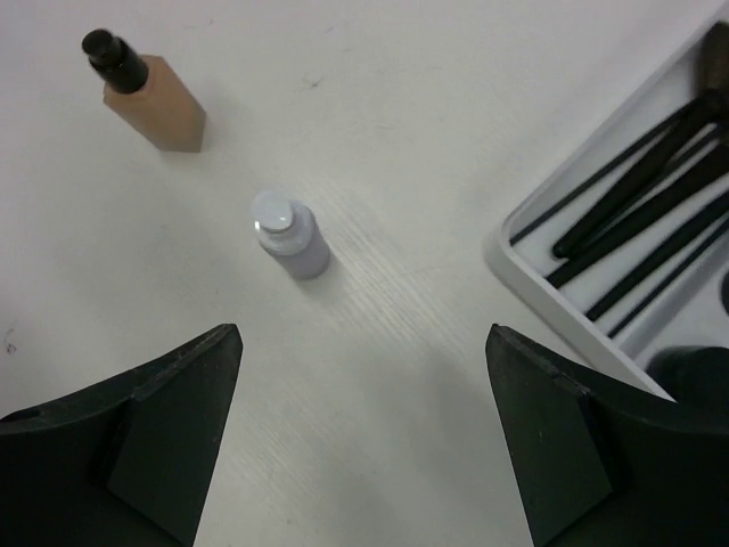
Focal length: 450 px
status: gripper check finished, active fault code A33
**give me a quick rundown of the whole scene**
Two small containers stand on a scuffed, light-colored surface: a tan one with a black cap and a pale grey-white one. At the right is a white tray holding dark, long-handled items, some of which look like brushes. Two dark gripper fingers come in from the bottom corners.

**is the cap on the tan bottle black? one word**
Yes

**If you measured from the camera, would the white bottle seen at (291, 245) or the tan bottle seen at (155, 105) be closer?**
The white bottle.

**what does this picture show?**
A gripper's view of a light tabletop with two small bottles and a white tray of dark, slender items.

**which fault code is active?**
A33

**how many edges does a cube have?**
12 edges

